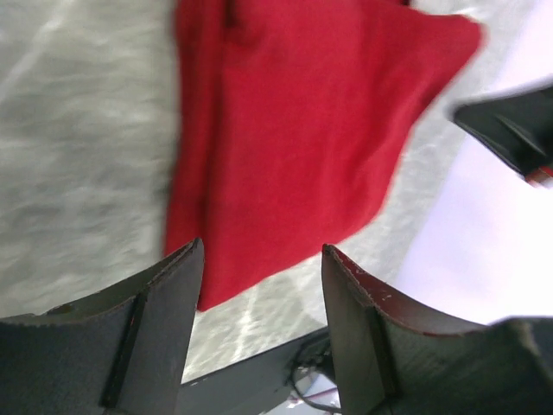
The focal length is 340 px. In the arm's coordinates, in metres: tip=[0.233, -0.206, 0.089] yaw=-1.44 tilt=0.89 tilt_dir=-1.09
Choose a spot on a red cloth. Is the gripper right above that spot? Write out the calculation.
Red cloth: at (306, 92)
Where the gripper would land: (168, 191)
Error right in the picture ≈ 0.099 m
Error up in the picture ≈ 0.036 m
Picture right, in the arm's axes = (cos(yaw), sin(yaw)) = (cos(-1.44), sin(-1.44)) = (0.130, -0.991)
Picture up, in the arm's axes = (-sin(yaw), cos(yaw)) = (0.991, 0.130)
Move = error right × picture right + error up × picture up = 0.099 × (0.130, -0.991) + 0.036 × (0.991, 0.130) = (0.049, -0.093) m
New position = tip + move = (0.233, -0.206) + (0.049, -0.093) = (0.282, -0.299) m
Length of the move = √(0.049² + (-0.093)²) = 0.105 m
Lined up (within 0.02 m)? 0.105 ≥ 0.02, so no
